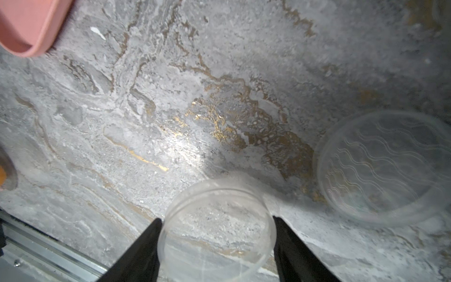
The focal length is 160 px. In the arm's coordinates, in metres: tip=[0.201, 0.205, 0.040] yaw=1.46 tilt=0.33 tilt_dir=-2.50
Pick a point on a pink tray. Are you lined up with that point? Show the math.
Pink tray: at (32, 20)
Spot straight below the gripper: (229, 196)
Offset right in the image: about -0.169 m
Offset up in the image: about 0.130 m
Image right, in the arm's axes = (cos(yaw), sin(yaw)) = (cos(1.46), sin(1.46)) = (0.111, 0.994)
Image up, in the arm's axes = (-sin(yaw), cos(yaw)) = (-0.994, 0.111)
Move = offset right * image right + offset up * image up = -0.169 * (0.111, 0.994) + 0.130 * (-0.994, 0.111) = (-0.148, -0.154) m
New position = tip + move = (0.201, 0.205) + (-0.148, -0.154) = (0.053, 0.051) m
Distance to move = sqrt((-0.148)^2 + (-0.154)^2) = 0.214 m
Lined up (within 0.02 m)? 0.214 >= 0.02, so no
